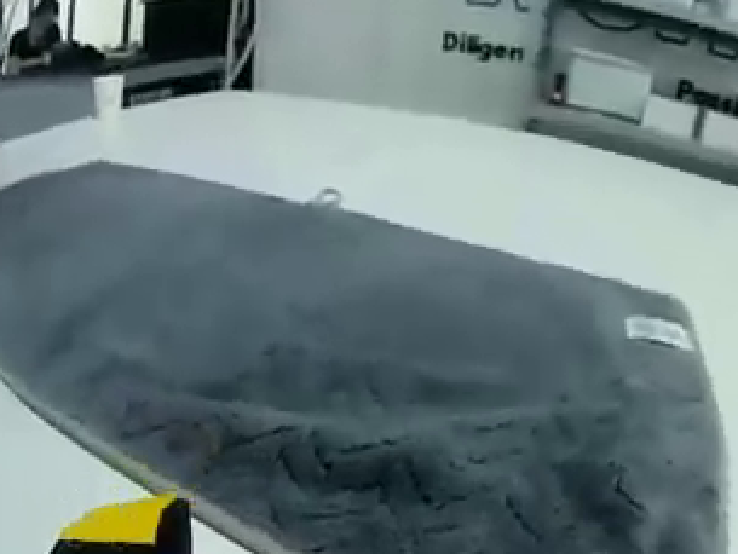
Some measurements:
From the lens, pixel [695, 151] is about 191.5 centimetres away.
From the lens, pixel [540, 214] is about 56.3 centimetres away.
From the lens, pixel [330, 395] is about 25.2 centimetres away.
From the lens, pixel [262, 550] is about 17.8 centimetres away.
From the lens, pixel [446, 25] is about 257.8 centimetres away.
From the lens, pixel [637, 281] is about 41.7 centimetres away.
